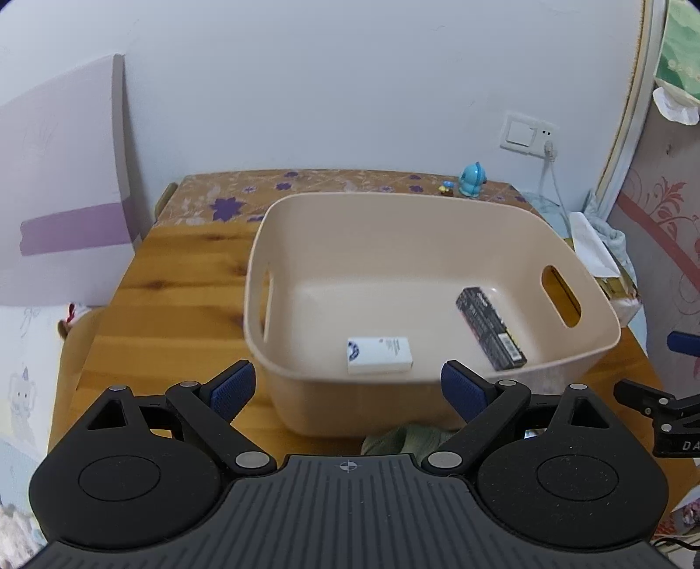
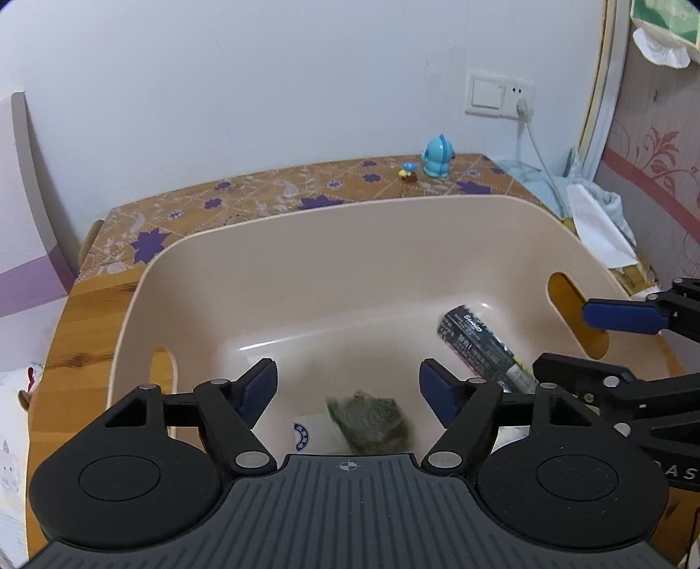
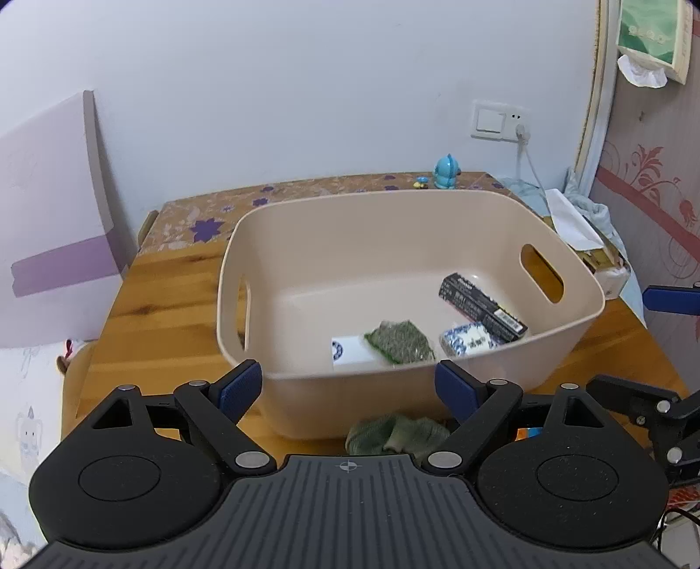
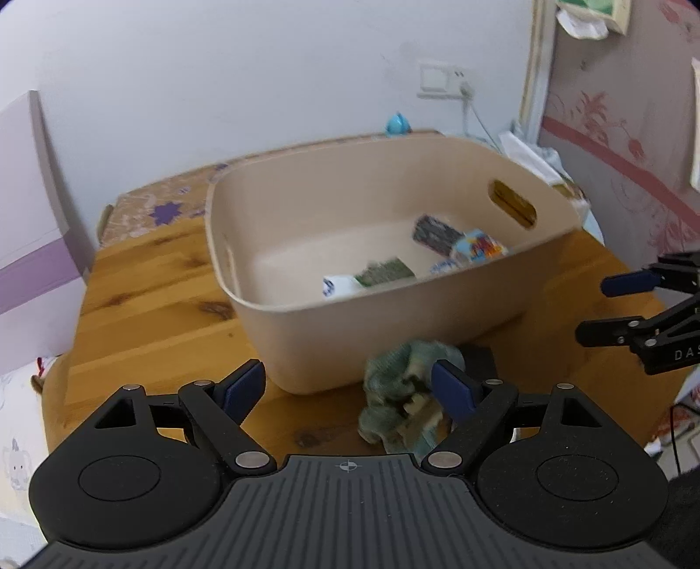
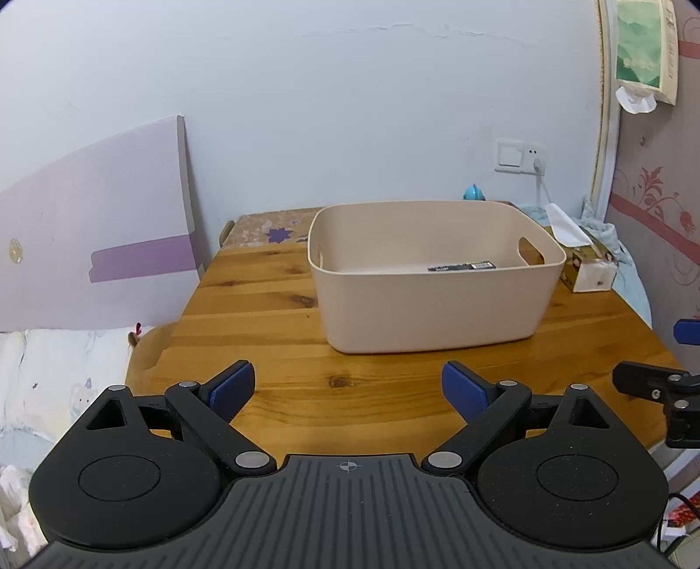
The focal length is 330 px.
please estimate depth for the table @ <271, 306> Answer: 18.4 in.
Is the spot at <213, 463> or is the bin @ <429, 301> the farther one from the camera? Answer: The bin @ <429, 301>.
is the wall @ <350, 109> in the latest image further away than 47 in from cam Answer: No.
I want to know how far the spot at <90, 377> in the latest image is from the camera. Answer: 26.2 in.
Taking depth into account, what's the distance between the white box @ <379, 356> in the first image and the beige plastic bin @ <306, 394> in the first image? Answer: 5.3 in.
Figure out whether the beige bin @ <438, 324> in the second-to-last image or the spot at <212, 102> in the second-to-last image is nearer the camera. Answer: The beige bin @ <438, 324> in the second-to-last image.
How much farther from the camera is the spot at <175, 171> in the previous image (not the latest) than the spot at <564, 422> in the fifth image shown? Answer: 19.4 in.
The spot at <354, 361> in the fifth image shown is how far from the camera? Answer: 14.5 in.
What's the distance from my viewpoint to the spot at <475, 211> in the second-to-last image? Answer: 14.7 in.
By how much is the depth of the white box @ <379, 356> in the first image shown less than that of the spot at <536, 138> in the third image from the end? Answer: 14.7 in.
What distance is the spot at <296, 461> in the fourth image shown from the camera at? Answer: 2.4 in.
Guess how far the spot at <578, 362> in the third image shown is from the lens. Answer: 11.6 in.
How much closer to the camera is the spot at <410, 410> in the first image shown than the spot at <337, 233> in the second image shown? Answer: 1.5 in.
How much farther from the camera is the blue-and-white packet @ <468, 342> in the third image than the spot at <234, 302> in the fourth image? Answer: 5.1 in.
